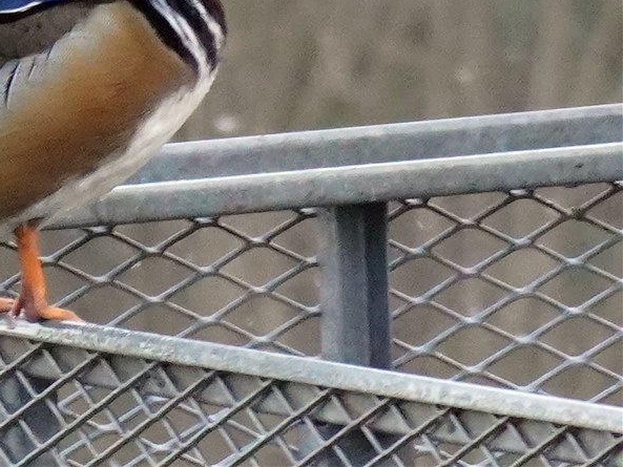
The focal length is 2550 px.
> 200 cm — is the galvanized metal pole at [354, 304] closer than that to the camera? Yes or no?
yes
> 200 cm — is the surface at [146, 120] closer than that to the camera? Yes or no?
yes
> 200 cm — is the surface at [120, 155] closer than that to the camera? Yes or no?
yes
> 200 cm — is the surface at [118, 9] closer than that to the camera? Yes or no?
yes
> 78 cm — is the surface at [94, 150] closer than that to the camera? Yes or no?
no
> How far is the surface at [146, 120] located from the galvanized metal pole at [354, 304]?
approx. 0.158 m
